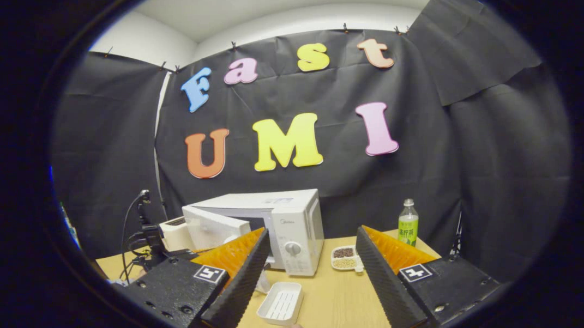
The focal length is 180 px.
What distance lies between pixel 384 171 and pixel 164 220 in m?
1.32

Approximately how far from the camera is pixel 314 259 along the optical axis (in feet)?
1.41

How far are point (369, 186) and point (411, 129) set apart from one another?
39.7 cm

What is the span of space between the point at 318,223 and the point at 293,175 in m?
0.35

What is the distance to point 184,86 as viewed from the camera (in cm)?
94.4

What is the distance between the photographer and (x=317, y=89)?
861 mm

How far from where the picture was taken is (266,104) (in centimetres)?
91.8

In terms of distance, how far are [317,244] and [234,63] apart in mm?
1253

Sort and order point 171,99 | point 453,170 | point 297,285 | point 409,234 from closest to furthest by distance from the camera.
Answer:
point 297,285 → point 409,234 → point 453,170 → point 171,99

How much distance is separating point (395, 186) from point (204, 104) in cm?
119.8

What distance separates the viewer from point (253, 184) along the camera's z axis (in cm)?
90.7

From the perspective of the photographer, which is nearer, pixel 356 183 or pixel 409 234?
pixel 409 234

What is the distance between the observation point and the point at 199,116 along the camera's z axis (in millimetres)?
935

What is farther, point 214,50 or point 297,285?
point 214,50

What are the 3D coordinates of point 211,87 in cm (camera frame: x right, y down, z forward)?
(-53.4, -55.1, 94.0)

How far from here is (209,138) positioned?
36.71 inches

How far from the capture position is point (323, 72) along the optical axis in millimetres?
851

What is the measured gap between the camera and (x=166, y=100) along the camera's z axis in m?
0.90

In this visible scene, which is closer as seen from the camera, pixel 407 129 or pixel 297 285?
pixel 297 285

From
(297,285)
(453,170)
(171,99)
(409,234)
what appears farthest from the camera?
(171,99)

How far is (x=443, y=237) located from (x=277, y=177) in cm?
100.3

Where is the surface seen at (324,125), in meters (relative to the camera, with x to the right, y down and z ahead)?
(0.163, -0.223, 0.843)

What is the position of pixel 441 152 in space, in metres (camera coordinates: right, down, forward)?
(0.738, -0.063, 0.622)
